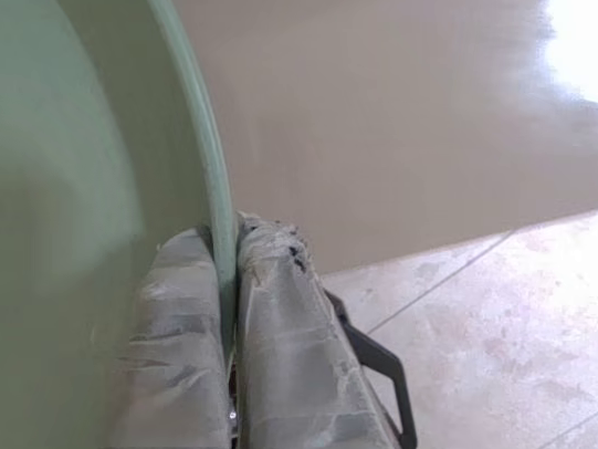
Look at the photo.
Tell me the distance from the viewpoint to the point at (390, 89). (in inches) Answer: Roughly 10.9 in.
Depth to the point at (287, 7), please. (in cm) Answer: Roughly 27.1 cm.
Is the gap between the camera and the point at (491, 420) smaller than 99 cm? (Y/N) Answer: N.
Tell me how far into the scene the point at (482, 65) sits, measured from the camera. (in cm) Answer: Roughly 27.6 cm.
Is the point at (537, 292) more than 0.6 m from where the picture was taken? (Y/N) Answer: Y.
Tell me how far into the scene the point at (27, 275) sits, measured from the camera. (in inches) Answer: Roughly 7.2 in.
